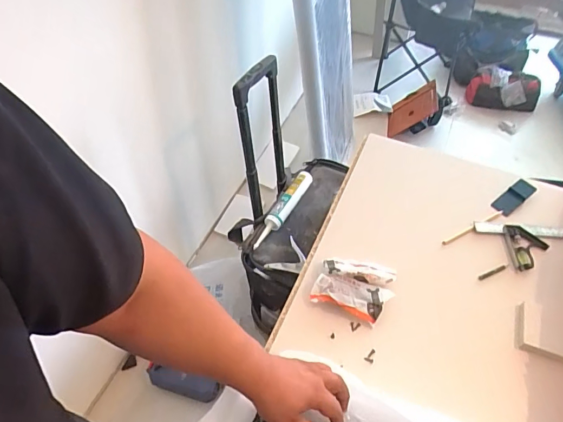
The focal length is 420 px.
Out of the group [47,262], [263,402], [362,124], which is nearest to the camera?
[47,262]

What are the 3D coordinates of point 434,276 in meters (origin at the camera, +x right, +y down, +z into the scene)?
(0.284, 0.121, 0.771)

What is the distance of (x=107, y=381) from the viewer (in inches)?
53.56

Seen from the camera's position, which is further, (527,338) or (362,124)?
(362,124)

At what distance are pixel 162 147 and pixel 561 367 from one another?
3.906 ft

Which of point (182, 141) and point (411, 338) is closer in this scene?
point (411, 338)

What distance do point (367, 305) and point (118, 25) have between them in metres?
0.76

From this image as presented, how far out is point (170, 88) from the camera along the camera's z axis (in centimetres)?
118.3

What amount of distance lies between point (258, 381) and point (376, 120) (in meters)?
2.12

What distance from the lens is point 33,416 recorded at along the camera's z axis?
0.729 ft

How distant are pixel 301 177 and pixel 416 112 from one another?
1270 millimetres

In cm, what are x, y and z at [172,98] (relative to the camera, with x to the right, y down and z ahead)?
(-32.2, -33.1, 122.6)

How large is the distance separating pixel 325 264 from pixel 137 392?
0.94 metres

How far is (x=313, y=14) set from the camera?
4.341 ft

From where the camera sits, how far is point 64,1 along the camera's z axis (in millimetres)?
822

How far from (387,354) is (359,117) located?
6.262ft

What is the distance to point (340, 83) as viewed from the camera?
1.83 metres

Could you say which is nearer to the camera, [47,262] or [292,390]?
[47,262]

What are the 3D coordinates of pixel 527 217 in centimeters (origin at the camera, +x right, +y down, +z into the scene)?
(53.5, 1.4, 90.6)

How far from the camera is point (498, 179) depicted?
0.96m

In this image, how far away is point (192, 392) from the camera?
1.32 metres

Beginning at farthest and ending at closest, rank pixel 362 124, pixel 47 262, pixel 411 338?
pixel 362 124 → pixel 411 338 → pixel 47 262

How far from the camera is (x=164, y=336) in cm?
40.2
